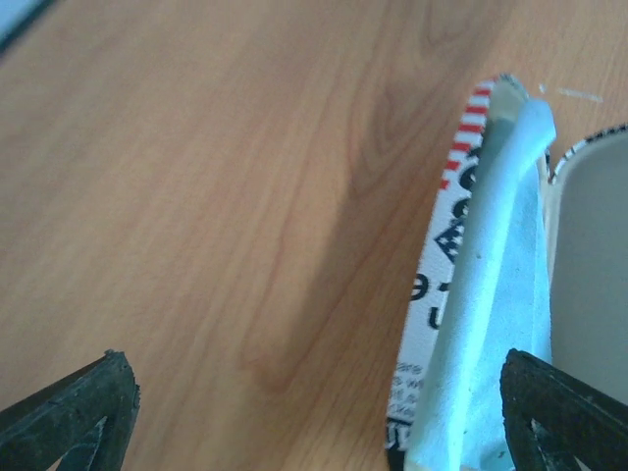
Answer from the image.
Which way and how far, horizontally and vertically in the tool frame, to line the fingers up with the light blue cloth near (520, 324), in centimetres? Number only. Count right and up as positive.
[7.9, -2.1]

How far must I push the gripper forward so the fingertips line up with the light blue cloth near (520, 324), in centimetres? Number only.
4.9

